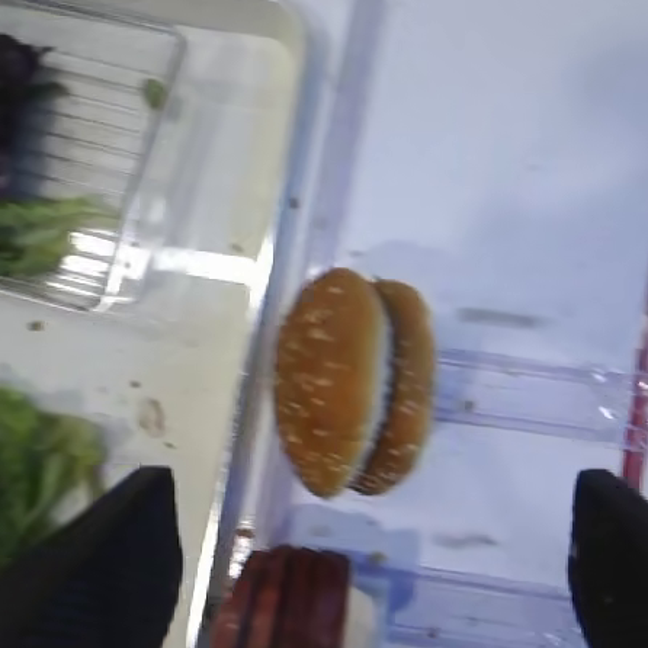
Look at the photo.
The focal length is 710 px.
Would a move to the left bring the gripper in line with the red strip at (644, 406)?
no
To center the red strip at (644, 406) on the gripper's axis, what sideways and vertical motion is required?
5.2 inches to the right; 3.5 inches down
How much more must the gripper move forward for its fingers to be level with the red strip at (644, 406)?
8.2 inches
